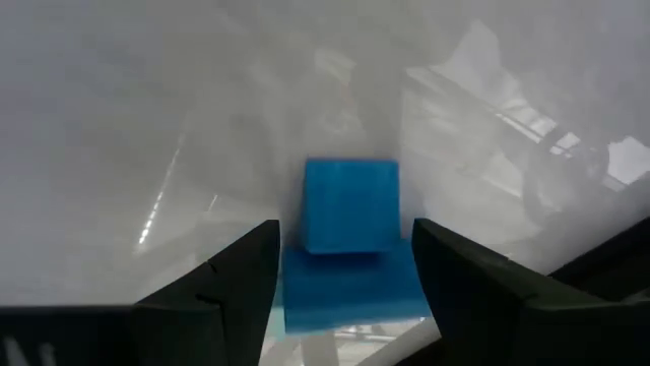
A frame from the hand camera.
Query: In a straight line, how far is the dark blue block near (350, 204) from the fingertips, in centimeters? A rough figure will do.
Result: 1
